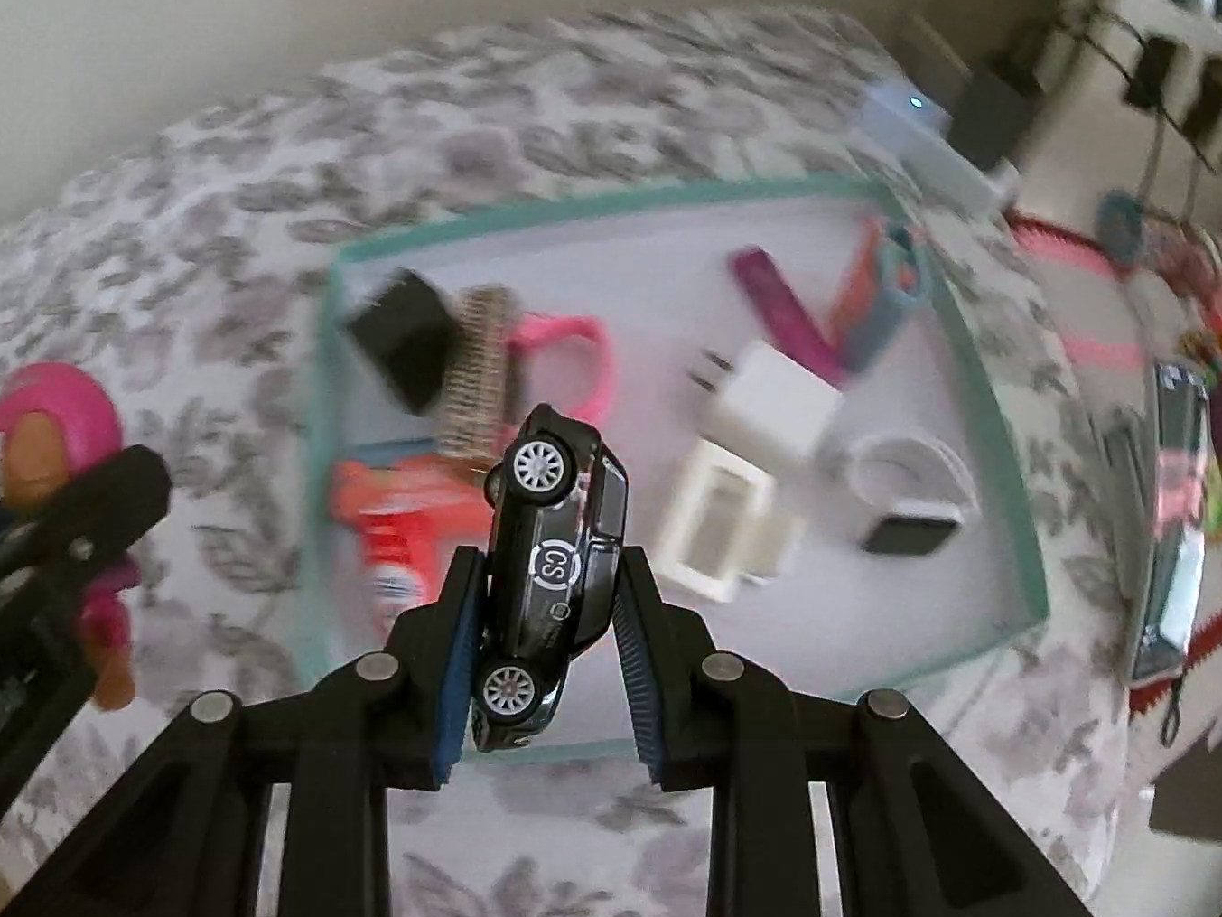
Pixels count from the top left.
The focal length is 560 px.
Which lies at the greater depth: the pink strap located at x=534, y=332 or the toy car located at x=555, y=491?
pink strap
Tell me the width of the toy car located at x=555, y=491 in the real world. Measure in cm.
2.5
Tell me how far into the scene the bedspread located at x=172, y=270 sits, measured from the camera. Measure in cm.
32.9
